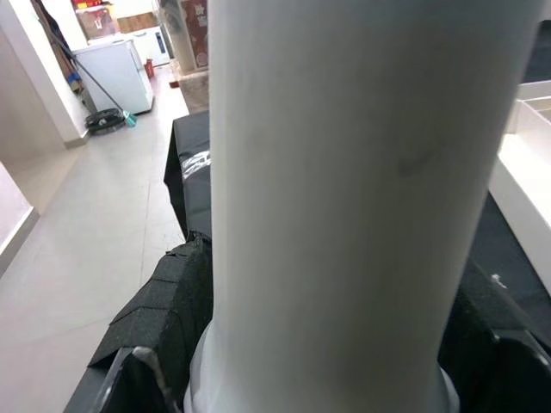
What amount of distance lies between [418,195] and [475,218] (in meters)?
0.018

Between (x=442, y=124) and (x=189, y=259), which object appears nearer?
(x=442, y=124)

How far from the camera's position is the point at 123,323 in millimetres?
64

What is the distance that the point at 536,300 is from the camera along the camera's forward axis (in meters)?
0.195

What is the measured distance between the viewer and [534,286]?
20.4cm

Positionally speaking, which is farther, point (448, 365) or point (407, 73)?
point (448, 365)

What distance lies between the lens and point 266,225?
2.22 inches

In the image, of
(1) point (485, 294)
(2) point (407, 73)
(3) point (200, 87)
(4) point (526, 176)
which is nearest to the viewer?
(2) point (407, 73)

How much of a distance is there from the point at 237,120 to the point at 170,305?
37mm

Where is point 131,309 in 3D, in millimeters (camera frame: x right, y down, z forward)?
(-29, 20, 67)

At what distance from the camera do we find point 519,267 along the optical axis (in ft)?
0.709

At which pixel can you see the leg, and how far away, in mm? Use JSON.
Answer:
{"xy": [362, 190], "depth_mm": 51}

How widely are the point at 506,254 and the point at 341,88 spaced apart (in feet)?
0.756

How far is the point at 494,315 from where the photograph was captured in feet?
0.209

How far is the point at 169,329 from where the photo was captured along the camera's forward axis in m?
0.062

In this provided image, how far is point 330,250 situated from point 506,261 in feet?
0.709

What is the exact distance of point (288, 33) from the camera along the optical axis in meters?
0.047

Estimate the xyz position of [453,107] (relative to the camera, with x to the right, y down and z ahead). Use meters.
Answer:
(0.024, -0.014, 0.049)
